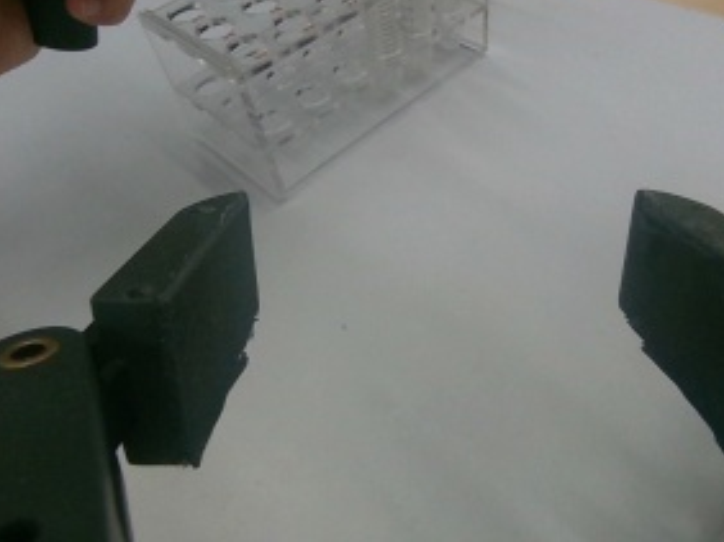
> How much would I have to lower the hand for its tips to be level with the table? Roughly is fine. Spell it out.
ninety-eight millimetres
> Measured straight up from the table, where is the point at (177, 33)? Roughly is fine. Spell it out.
seventy-one millimetres
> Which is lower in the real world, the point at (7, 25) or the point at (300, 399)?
the point at (300, 399)
